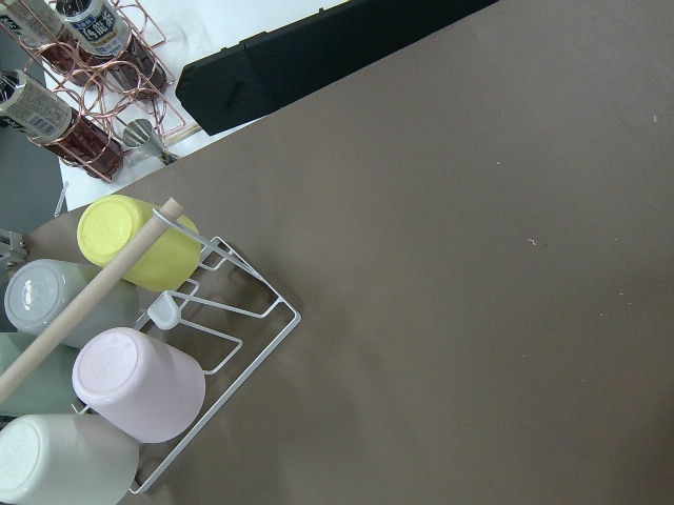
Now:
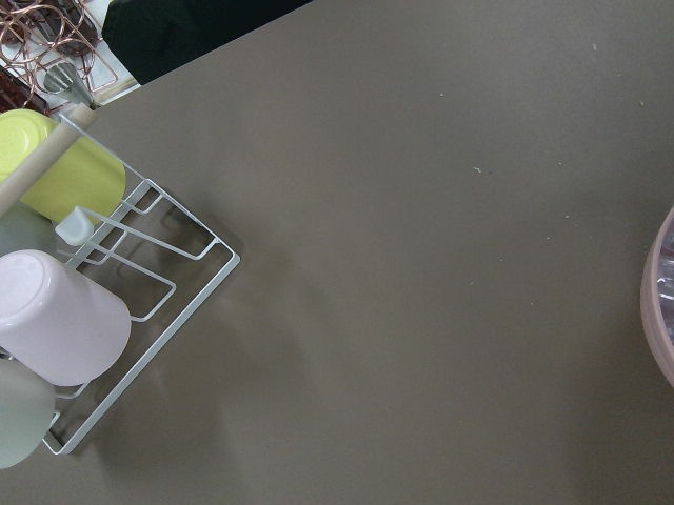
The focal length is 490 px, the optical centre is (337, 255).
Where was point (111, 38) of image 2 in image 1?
[183, 96]
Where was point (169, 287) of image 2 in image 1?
[236, 344]
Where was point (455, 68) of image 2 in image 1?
[512, 136]
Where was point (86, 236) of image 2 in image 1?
[175, 320]
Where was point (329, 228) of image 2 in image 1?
[385, 292]
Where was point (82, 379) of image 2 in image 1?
[164, 438]
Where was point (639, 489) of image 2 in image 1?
out of view
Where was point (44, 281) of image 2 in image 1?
[138, 360]
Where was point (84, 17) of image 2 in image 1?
[156, 65]
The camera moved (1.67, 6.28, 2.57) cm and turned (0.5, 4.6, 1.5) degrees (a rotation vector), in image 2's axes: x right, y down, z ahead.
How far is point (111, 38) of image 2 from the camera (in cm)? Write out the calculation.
In image 1: (183, 96)
Lens distortion: small
With the camera's turn undone = (183, 96) rotated by (-0.5, -4.6, -1.5) degrees = (135, 101)
Disparity in y = 101 − 38 = 63 px
Pixels from centre = 101 − 255 = -154 px
Depth = (focal length × move down − pixels from centre × move ahead) ÷ disparity = (490 × 6.28 − (-154) × 2.57) ÷ 63 = (3077.2 − (-395.78)) ÷ 63 = 3472.98 ÷ 63 = 55.1 cm
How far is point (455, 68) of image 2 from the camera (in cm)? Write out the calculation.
In image 1: (512, 136)
Lens distortion: small
With the camera's turn undone = (512, 136) rotated by (-0.5, -4.6, -1.5) degrees = (465, 139)
Disparity in y = 139 − 68 = 71 px
Pixels from centre = 139 − 255 = -116 px
Depth = (focal length × move down − pixels from centre × move ahead) ÷ disparity = (490 × 6.28 − (-116) × 2.57) ÷ 71 = (3077.2 − (-298.12)) ÷ 71 = 3375.32 ÷ 71 = 47.5 cm
